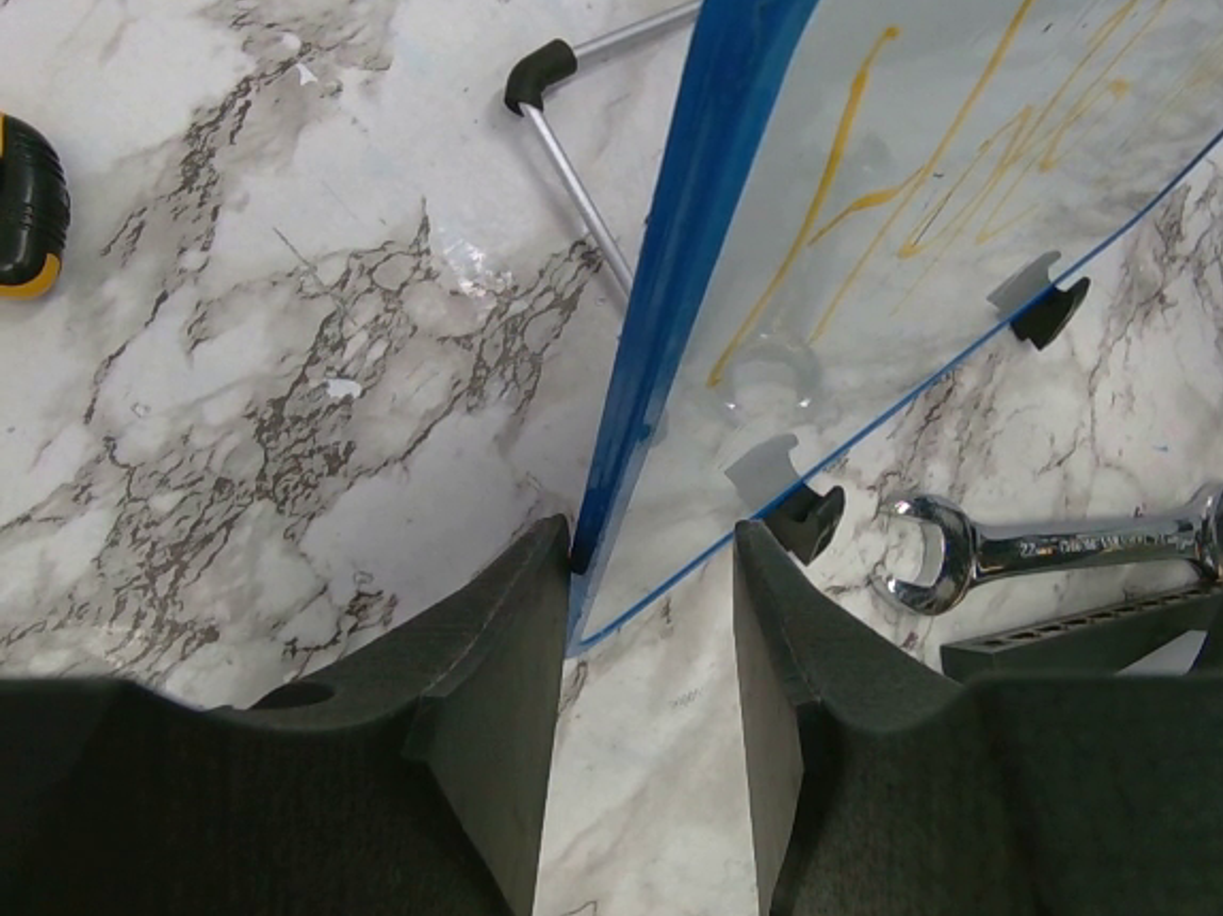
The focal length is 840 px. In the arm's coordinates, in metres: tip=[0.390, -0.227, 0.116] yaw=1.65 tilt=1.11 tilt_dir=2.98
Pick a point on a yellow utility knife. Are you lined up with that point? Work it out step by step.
Yellow utility knife: pixel (35, 205)
Where the gripper would land, going straight down: (515, 558)
Error right in the image ≈ -0.114 m
Error up in the image ≈ 0.074 m
Image right, in the arm's axes = (cos(yaw), sin(yaw)) = (cos(1.65), sin(1.65)) = (-0.079, 0.997)
Image up, in the arm's axes = (-sin(yaw), cos(yaw)) = (-0.997, -0.079)
Move = error right · image right + error up · image up = -0.114 · (-0.079, 0.997) + 0.074 · (-0.997, -0.079) = (-0.065, -0.120) m
New position = tip + move = (0.390, -0.227) + (-0.065, -0.120) = (0.325, -0.347) m
Distance to move = √((-0.065)² + (-0.120)²) = 0.136 m
Lined up (within 0.02 m)? 0.136 ≥ 0.02, so no
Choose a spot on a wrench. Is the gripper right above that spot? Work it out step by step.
Wrench: pixel (1196, 531)
Where the gripper would land, going straight down: (515, 558)
Error right in the image ≈ 0.297 m
Error up in the image ≈ 0.017 m
Image right, in the arm's axes = (cos(yaw), sin(yaw)) = (cos(1.65), sin(1.65)) = (-0.079, 0.997)
Image up, in the arm's axes = (-sin(yaw), cos(yaw)) = (-0.997, -0.079)
Move = error right · image right + error up · image up = 0.297 · (-0.079, 0.997) + 0.017 · (-0.997, -0.079) = (-0.040, 0.295) m
New position = tip + move = (0.390, -0.227) + (-0.040, 0.295) = (0.350, 0.068) m
Distance to move = √((-0.040)² + 0.295²) = 0.298 m
Lined up (within 0.02 m)? 0.298 ≥ 0.02, so no
